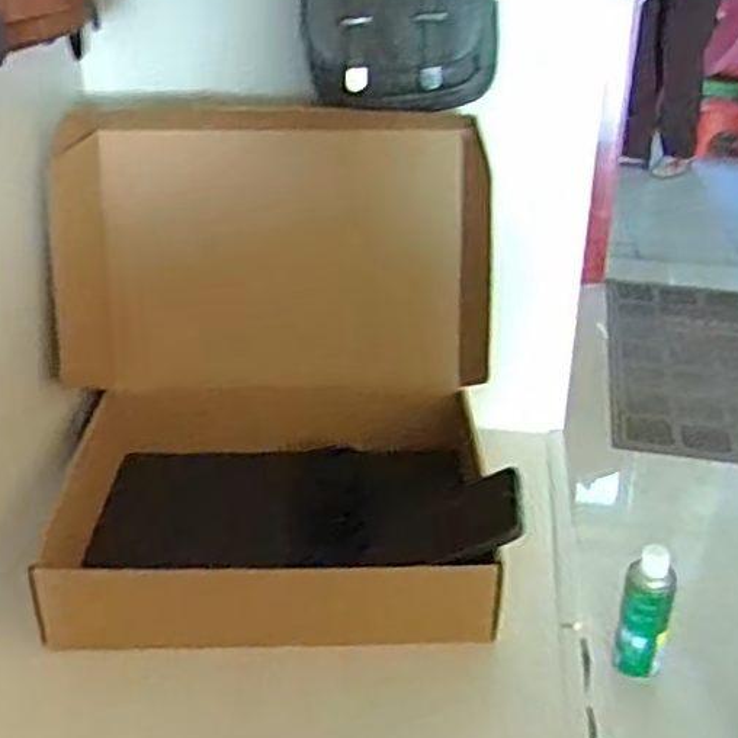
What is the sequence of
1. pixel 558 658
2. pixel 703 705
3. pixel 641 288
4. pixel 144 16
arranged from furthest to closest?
pixel 641 288
pixel 703 705
pixel 144 16
pixel 558 658

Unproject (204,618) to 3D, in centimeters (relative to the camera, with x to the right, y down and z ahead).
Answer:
(-13.2, 19.9, 75.1)

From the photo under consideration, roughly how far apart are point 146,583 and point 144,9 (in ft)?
1.704

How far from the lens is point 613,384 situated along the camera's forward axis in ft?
6.840

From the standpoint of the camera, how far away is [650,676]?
4.054 feet

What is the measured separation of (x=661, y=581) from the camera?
1196 millimetres

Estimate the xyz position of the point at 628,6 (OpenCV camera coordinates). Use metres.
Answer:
(0.597, -0.834, 2.076)

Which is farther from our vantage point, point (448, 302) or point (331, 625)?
point (448, 302)

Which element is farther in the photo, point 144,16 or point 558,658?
point 144,16

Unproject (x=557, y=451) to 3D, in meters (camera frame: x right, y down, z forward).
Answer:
(0.198, 0.086, 0.971)

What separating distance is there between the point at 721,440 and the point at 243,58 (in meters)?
1.352

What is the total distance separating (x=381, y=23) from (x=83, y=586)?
1.656 ft

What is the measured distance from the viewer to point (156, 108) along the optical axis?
82.0 cm

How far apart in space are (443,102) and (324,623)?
43.3 cm

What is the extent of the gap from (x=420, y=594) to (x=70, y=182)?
1.618ft

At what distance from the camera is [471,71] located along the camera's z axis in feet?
2.420

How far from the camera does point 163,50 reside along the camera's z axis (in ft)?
2.869

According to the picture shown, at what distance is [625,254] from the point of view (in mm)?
2429

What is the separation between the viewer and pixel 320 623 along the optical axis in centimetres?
75.2

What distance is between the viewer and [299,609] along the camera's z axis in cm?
75.1

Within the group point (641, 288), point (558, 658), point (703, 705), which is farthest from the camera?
point (641, 288)

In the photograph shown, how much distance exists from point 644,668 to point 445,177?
29.11 inches
